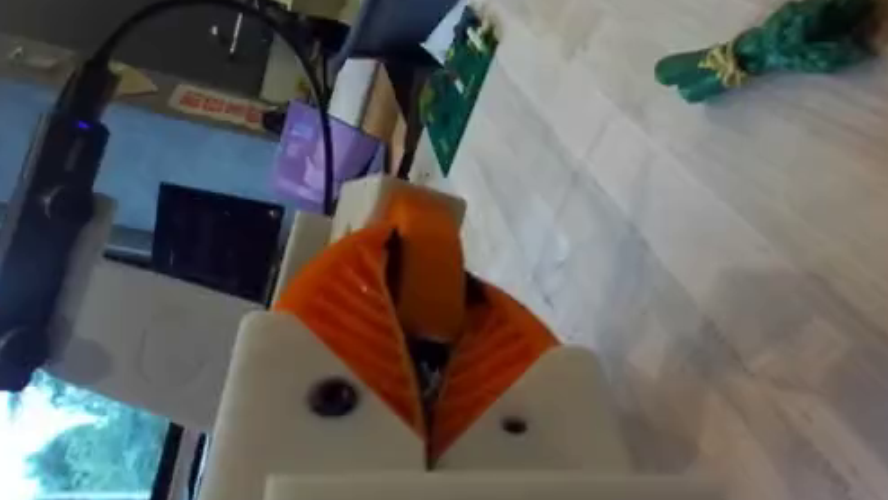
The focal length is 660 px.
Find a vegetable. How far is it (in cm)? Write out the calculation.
Location: (770, 44)
Edge pixels: (674, 87), (873, 14)
Size in the image = sqrt((873 - 674)^2 + (87 - 14)^2) = 212 px
True size ≈ 8.9 cm
Depth = focal length * true size / size in the image = 660 * 8.9 / 212 = 27.7 cm
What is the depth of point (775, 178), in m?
0.280
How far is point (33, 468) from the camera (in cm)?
372.4
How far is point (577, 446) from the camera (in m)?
0.136
